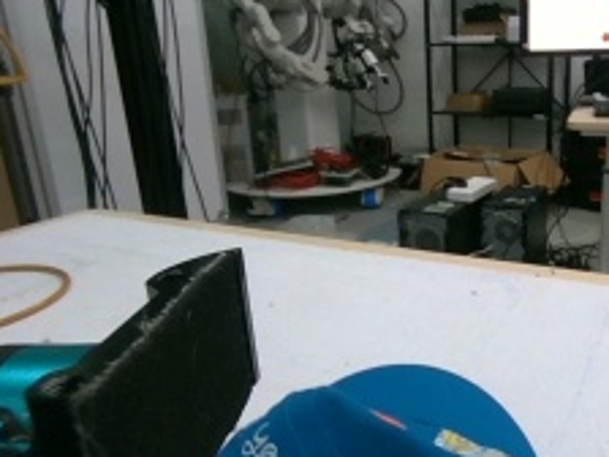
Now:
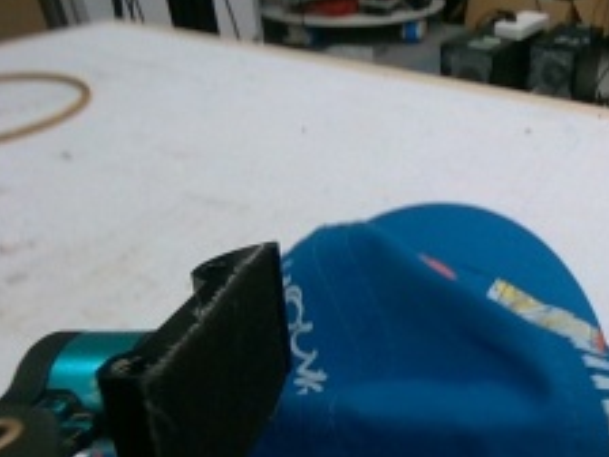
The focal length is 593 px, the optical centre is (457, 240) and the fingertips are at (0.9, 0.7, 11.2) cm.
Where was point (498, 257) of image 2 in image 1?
[445, 409]
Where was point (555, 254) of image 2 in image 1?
[499, 403]
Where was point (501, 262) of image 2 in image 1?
[447, 413]
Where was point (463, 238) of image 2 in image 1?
[414, 394]
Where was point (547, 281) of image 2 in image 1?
[489, 427]
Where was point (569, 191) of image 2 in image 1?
[512, 345]
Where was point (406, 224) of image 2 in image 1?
[364, 385]
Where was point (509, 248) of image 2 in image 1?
[456, 401]
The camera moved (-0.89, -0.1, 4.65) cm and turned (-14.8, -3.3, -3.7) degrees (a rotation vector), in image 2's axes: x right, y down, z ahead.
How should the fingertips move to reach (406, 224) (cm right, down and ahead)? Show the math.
Same point in image 1: (364, 385)
Lens distortion: small
Without the rotation = (364, 385) rotated by (14.8, 3.3, 3.7) degrees = (397, 224)
Shift in x = 397 - 406 = -9 px, too small to triangulate
Depth ≈ 27.7 cm
Right of the camera = (x - centre x) · depth / focal length = (406 - 457) · 27.7 / 593 = -2.4 cm
Down from the camera = (y - centre y) · depth / focal length = (224 - 240) · 27.7 / 593 = -0.7 cm
From the fingertips = (right, down, depth) - fingertips = (-2.4, -0.7, 27.7) - (0.9, 0.7, 11.2) = (-3.3, -1.4, 16.5) cm
Would the fingertips close on that exact spot? no
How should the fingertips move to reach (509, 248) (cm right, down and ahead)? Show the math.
Same point in image 1: (456, 401)
Lens distortion: small
Without the rotation = (456, 401) rotated by (14.8, 3.3, 3.7) degrees = (485, 245)
Shift in x = 485 - 509 = -24 px
Pixels from centre = 485 - 457 = 28 px
Depth = (focal length · move right - pixels from centre · move ahead) / shift = (593 · (-0.89) - 28 · 4.65) / (-24) = (-527.77 - 130.2) / (-24) = -657.97 / (-24) = 27.4 cm
Right of the camera = (x - centre x) · depth / focal length = (509 - 457) · 27.4 / 593 = 2.4 cm
Down from the camera = (y - centre y) · depth / focal length = (248 - 240) · 27.4 / 593 = 0.4 cm
From the fingertips = (right, down, depth) - fingertips = (2.4, 0.4, 27.4) - (0.9, 0.7, 11.2) = (1.5, -0.3, 16.2) cm
Would the fingertips close on that exact spot? no
